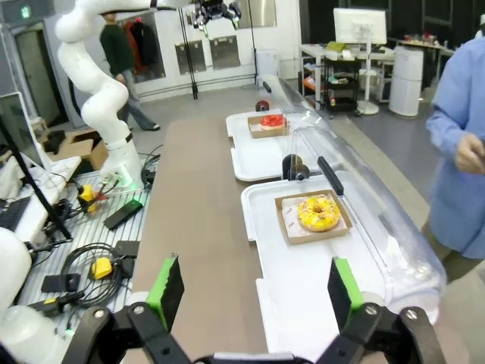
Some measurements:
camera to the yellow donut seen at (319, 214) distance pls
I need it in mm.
Around 576 mm.
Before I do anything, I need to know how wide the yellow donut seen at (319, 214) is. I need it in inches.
Just about 3.6 in.
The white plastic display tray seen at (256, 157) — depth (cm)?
About 84.0 cm.
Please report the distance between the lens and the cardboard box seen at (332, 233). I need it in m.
The cardboard box seen at (332, 233) sits about 0.548 m away.
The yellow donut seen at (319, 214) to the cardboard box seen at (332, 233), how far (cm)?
Around 5.1 cm.
